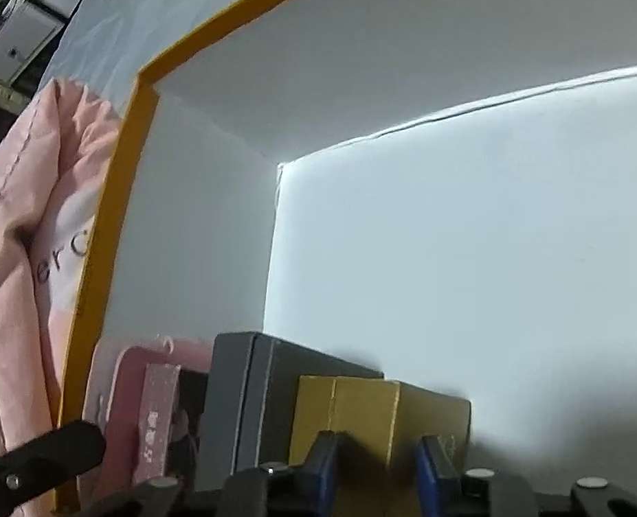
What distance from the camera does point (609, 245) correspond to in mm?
186

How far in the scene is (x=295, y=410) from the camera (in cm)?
15.1

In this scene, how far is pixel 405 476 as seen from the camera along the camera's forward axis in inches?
5.21

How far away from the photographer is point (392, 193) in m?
0.266

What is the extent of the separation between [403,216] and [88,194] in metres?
0.256

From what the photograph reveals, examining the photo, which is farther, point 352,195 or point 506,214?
point 352,195

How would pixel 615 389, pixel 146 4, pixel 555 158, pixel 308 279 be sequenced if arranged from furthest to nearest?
pixel 146 4 > pixel 308 279 > pixel 555 158 > pixel 615 389

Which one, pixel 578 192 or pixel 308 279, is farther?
pixel 308 279

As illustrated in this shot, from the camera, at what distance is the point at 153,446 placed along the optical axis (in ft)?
0.595

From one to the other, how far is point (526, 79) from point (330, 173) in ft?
0.406

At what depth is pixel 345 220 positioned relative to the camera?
0.279 metres

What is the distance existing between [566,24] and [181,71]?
0.589ft

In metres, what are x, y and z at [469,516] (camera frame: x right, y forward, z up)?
(0.026, 0.081, -0.046)

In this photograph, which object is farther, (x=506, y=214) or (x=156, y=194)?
(x=156, y=194)

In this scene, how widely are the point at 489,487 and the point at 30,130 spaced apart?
41.0 cm

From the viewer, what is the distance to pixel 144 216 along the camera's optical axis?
24.5cm

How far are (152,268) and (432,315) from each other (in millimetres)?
134

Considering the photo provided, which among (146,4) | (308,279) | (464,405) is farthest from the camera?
(146,4)

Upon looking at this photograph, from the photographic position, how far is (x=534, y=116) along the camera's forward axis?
0.228 meters

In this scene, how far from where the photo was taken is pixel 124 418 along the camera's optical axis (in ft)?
0.618

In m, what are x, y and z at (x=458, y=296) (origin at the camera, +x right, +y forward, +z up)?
(0.062, 0.222, -0.016)

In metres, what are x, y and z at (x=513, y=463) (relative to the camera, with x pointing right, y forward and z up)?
(0.076, 0.181, -0.080)

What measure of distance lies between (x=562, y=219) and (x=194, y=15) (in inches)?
19.80
